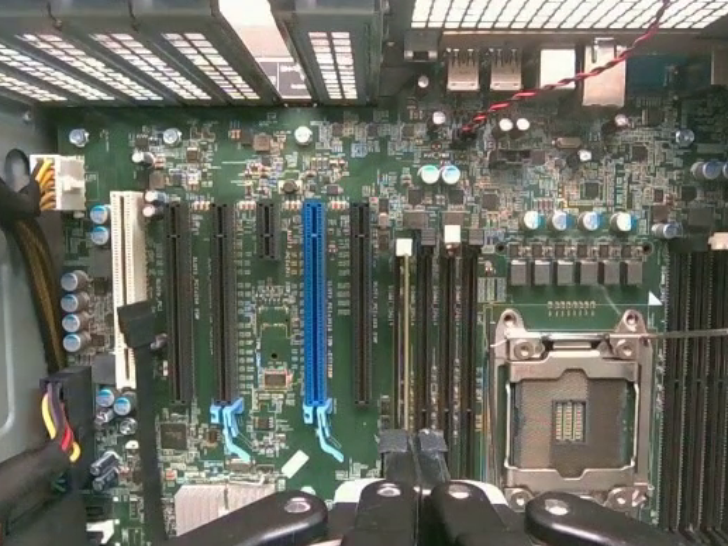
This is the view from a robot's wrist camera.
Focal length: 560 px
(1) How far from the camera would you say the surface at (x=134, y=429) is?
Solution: 10.1 in
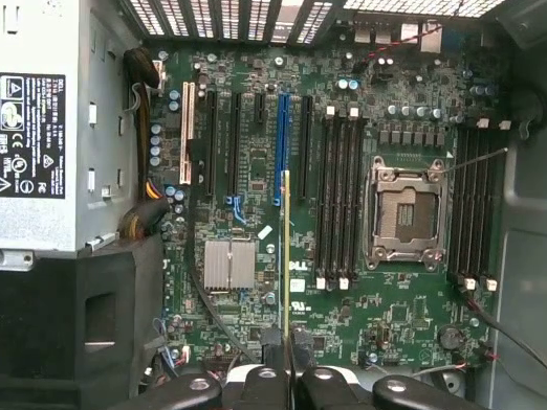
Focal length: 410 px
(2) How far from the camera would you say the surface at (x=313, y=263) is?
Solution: 14.7 in
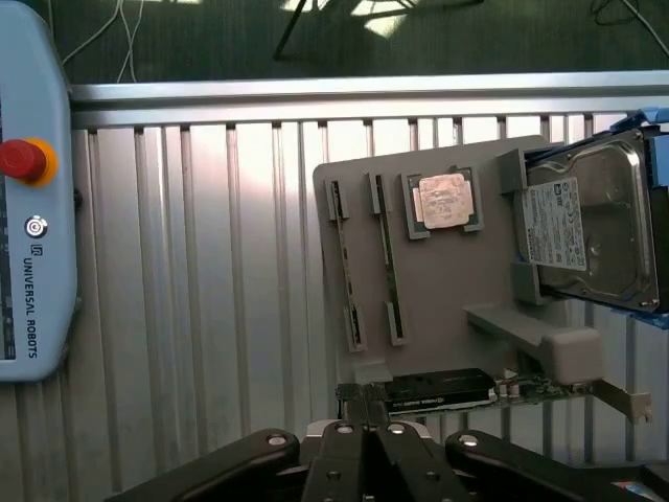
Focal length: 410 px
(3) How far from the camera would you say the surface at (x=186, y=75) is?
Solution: 46.0 in
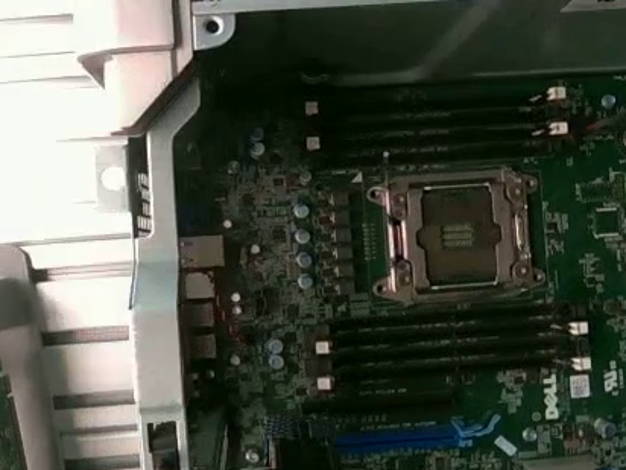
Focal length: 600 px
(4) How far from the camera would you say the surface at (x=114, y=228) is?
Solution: 14.3 in
